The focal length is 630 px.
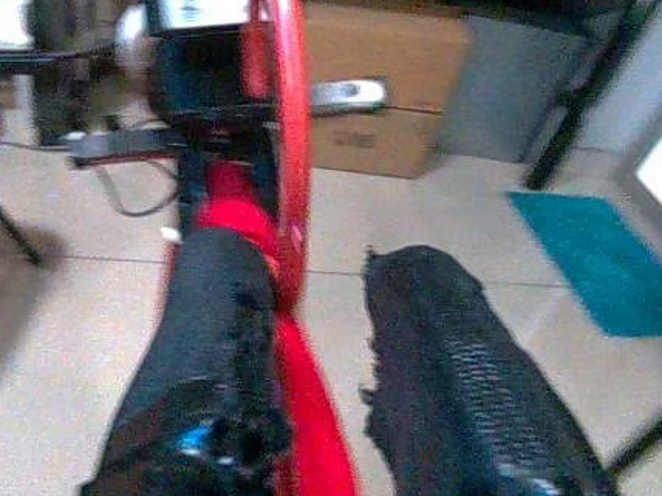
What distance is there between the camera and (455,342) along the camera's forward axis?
0.07 meters

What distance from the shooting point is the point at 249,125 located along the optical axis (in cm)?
19.1

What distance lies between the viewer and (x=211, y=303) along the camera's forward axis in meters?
0.08

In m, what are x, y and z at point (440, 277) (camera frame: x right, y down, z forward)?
(0.015, 0.004, 0.088)

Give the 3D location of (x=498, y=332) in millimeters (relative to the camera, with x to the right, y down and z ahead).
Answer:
(20, 10, 77)

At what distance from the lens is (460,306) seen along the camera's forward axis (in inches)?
3.21

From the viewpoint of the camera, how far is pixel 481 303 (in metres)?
0.09

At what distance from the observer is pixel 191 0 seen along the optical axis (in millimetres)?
177

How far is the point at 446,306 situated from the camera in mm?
81

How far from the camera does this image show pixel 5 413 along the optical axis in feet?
3.10

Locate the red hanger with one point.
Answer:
[282,78]
